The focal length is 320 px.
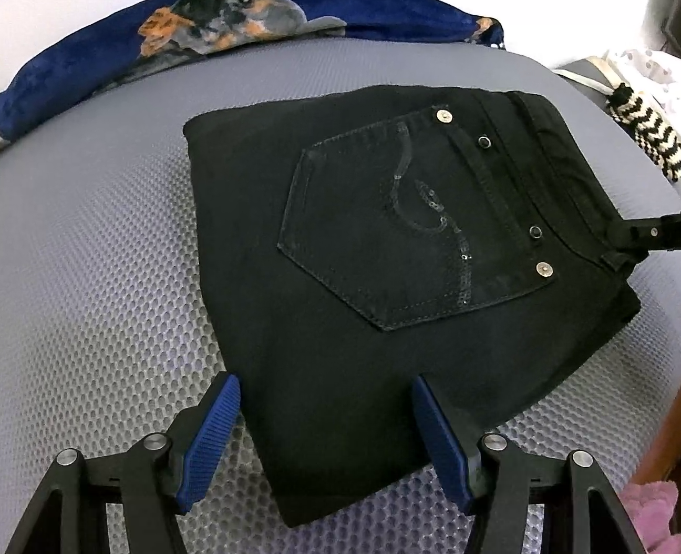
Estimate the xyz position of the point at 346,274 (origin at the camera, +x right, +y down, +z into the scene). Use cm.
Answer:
(0.2, -0.1, 14.2)

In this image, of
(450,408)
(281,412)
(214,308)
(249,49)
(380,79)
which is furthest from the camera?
(249,49)

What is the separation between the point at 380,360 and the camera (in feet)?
0.412

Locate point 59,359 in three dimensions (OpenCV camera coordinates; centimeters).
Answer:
(-16.2, 4.6, 13.1)

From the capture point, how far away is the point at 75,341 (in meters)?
0.139

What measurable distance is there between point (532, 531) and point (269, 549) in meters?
0.128

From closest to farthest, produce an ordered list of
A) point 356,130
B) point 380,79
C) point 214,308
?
point 214,308 → point 356,130 → point 380,79

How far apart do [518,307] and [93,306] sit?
0.234 metres

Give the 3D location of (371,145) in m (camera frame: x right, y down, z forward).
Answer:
(0.018, -0.074, 0.173)

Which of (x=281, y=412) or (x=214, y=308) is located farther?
(x=214, y=308)

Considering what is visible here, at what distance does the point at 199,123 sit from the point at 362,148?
104 mm

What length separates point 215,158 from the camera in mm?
165

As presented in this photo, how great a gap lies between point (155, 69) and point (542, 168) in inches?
17.83

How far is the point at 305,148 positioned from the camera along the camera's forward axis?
0.169m

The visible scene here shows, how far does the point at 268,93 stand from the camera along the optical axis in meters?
0.279

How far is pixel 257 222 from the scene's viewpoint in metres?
0.152

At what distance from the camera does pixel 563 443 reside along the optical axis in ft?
0.409

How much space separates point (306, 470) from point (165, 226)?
0.164 meters

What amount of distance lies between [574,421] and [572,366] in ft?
0.108

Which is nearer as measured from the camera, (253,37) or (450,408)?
(450,408)

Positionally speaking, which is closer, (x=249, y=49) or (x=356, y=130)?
(x=356, y=130)

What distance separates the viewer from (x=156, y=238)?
0.585ft

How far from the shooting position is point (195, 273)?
0.550 feet
